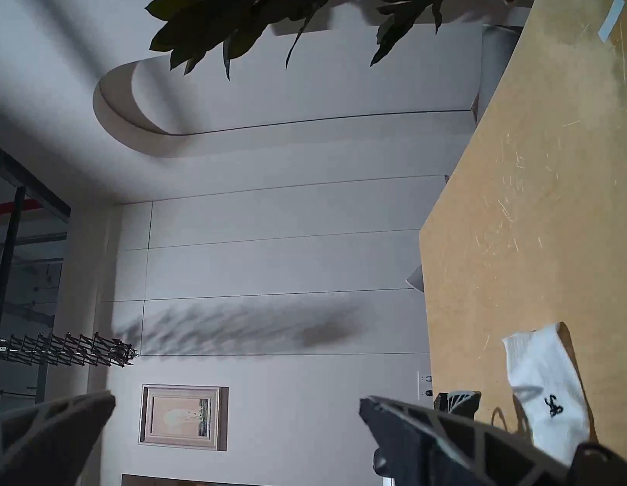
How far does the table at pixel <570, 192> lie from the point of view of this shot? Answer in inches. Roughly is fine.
13 in.
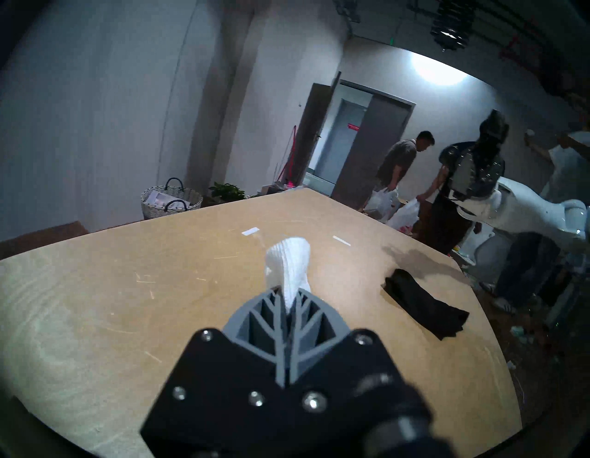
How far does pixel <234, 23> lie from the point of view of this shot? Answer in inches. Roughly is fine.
65 in.
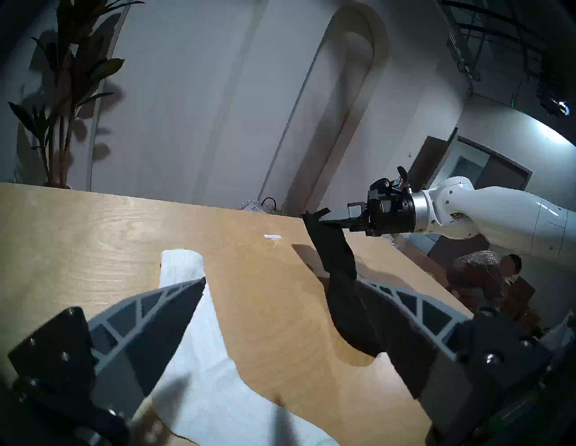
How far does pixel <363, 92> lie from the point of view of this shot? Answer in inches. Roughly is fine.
82 in.
